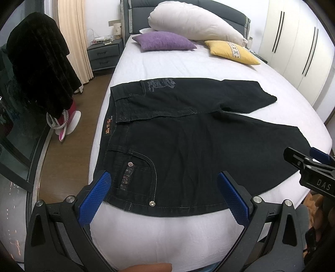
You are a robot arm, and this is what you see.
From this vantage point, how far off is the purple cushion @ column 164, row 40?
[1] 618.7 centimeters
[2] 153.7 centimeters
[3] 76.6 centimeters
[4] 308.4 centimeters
[3] 76.6 centimeters

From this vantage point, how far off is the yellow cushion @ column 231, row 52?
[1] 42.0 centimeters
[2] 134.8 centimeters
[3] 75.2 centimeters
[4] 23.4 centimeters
[3] 75.2 centimeters

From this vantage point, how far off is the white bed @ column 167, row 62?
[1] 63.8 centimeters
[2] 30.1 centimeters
[1] 63.8 centimeters

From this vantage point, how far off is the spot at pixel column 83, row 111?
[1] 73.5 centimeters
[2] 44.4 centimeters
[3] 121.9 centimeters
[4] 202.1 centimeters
[3] 121.9 centimeters

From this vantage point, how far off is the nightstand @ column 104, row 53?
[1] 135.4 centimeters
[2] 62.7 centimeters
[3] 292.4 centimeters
[1] 135.4 centimeters

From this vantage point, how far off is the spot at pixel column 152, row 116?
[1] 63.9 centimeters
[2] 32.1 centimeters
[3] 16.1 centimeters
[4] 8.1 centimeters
[2] 32.1 centimeters

